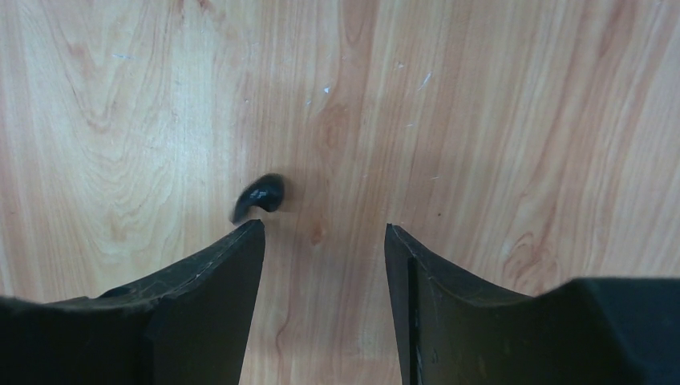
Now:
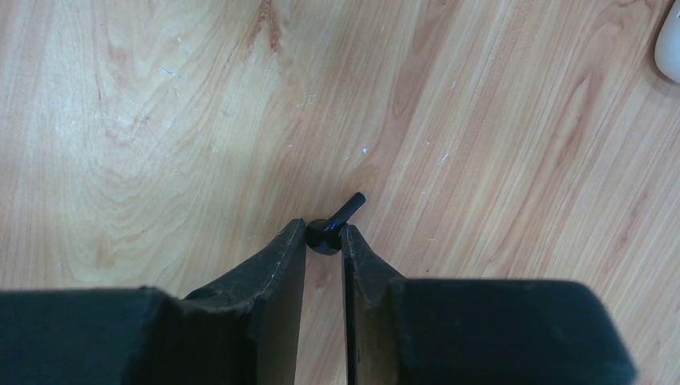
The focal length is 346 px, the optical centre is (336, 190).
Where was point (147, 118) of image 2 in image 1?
[115, 102]
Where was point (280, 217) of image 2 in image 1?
[256, 176]
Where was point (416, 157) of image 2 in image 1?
[390, 85]
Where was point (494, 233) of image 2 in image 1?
[521, 159]
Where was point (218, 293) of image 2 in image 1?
on the gripper
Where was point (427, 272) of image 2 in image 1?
[440, 216]
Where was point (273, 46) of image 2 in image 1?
[203, 4]
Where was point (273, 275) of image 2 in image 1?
on the gripper
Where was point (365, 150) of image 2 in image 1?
[326, 89]
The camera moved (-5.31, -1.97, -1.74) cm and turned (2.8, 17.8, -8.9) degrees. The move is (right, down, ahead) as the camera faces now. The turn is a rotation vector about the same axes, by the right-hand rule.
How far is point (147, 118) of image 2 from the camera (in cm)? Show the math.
In image 1: (115, 102)
Lens distortion: small
With the camera's turn undone = (115, 102) rotated by (-2.8, -17.8, 8.9) degrees = (-52, 44)
Shift in x = -52 − 147 = -199 px
Pixels from centre = -52 − 336 = -388 px
Depth = (focal length × move right − pixels from centre × move ahead) ÷ shift = (346 × (-5.31) − (-388) × (-1.74)) ÷ (-199) = (-1837.26 − 675.12) ÷ (-199) = -2512.38 ÷ (-199) = 12.6 cm
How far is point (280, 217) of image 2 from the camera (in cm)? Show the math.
In image 1: (256, 176)
Lens distortion: small
With the camera's turn undone = (256, 176) rotated by (-2.8, -17.8, 8.9) degrees = (133, 169)
Shift in x = 133 − 280 = -147 px
Pixels from centre = 133 − 336 = -203 px
Depth = (focal length × move right − pixels from centre × move ahead) ÷ shift = (346 × (-5.31) − (-203) × (-1.74)) ÷ (-147) = (-1837.26 − 353.22) ÷ (-147) = -2190.48 ÷ (-147) = 14.9 cm
